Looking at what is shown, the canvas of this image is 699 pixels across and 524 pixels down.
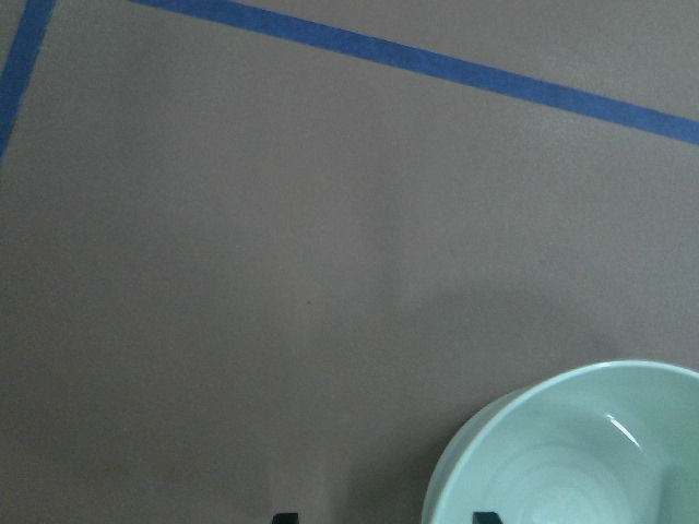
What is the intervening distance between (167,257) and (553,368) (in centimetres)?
15.1

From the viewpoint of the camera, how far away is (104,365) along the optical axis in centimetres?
17.9

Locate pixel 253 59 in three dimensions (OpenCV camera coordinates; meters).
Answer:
(-0.037, -0.078, 0.194)

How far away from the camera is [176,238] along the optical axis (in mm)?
182

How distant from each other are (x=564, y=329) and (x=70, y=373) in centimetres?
18.3

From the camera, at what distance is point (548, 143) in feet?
0.66

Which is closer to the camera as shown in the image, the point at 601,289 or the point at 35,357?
the point at 35,357

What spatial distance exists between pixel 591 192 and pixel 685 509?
0.12 metres

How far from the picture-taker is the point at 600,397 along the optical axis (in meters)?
0.19

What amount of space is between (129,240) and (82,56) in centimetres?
7.4

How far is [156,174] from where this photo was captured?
18.5cm

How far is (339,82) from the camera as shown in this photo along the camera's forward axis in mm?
196

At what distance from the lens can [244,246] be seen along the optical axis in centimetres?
18.4

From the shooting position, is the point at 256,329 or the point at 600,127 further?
the point at 600,127

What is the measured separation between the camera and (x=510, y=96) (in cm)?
20.4

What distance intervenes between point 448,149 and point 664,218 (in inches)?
3.74

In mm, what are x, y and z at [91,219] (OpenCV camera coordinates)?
(-93, -16, 183)

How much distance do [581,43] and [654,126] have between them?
0.05 meters

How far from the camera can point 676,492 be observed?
0.19 meters

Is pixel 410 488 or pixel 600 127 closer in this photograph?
pixel 410 488

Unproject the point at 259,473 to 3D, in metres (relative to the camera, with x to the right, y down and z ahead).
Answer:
(-0.031, 0.072, 0.176)
